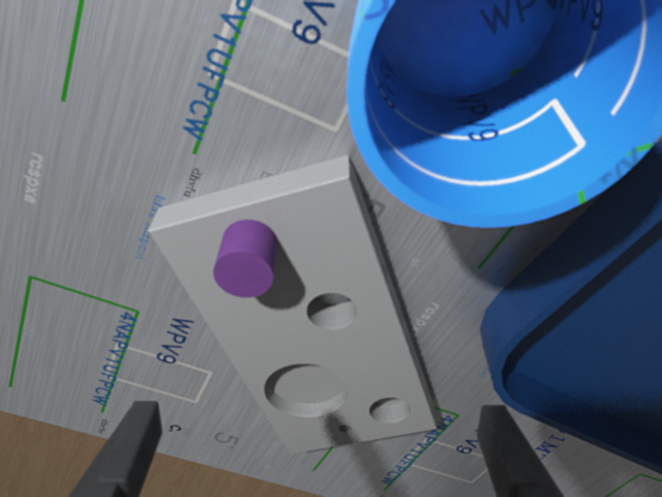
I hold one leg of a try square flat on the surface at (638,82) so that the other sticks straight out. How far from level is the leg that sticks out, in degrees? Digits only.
3

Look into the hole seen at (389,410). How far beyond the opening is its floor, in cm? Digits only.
1.3

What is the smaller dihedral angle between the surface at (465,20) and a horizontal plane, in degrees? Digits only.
0

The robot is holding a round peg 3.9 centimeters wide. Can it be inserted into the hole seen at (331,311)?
no

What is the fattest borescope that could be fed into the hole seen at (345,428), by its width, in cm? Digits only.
0.7

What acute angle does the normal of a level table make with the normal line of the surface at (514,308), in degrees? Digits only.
90

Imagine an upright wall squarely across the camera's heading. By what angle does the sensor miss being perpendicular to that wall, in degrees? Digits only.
37

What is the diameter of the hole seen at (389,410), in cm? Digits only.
2.2

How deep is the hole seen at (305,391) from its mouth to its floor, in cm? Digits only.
0.9

